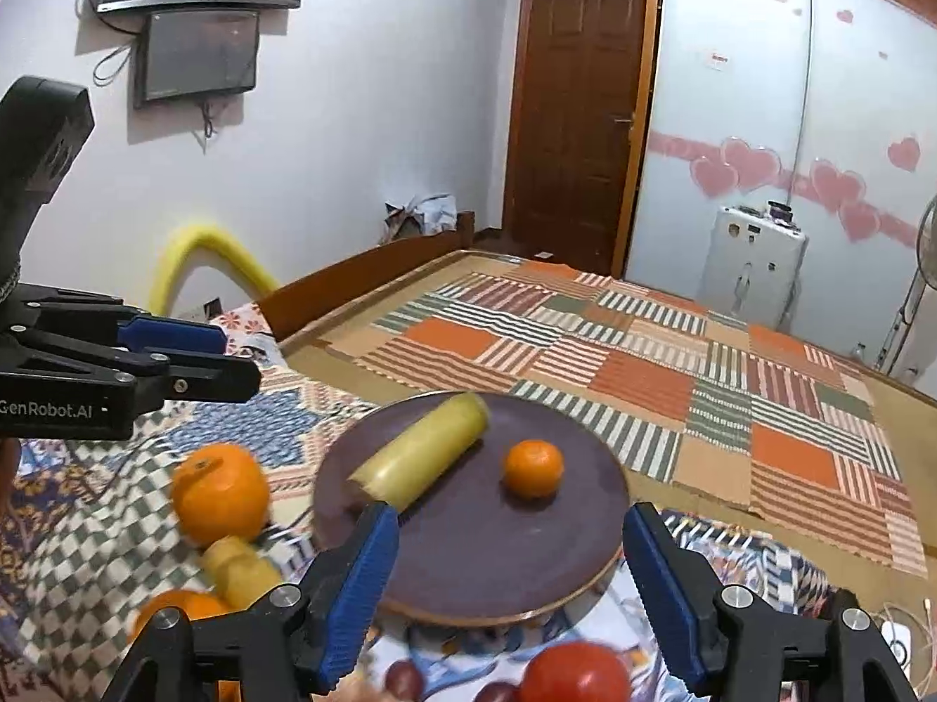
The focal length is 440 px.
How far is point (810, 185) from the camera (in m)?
1.378
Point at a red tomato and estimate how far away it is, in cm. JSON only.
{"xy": [575, 691], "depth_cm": 14.1}
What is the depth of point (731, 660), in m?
0.057
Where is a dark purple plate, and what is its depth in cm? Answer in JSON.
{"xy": [491, 565], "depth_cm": 22.8}
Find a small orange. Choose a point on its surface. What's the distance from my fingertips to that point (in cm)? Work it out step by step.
Where the fingertips would meet: pixel (510, 525), depth ≈ 12.9 cm
Small orange: pixel (534, 466), depth ≈ 26.0 cm
Forward = object depth - fingertip depth = 26.0 - 12.9 = 13.1 cm
Right of the fingertips ≈ 1.5 cm
Down from the fingertips ≈ 0.0 cm
Straight-line distance = √(forward² + right² + down²) = √(13.1² + 1.5² + 0.0²) = 13.2 cm
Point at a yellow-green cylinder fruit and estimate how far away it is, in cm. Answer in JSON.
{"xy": [424, 448], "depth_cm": 25.4}
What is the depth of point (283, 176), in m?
1.237
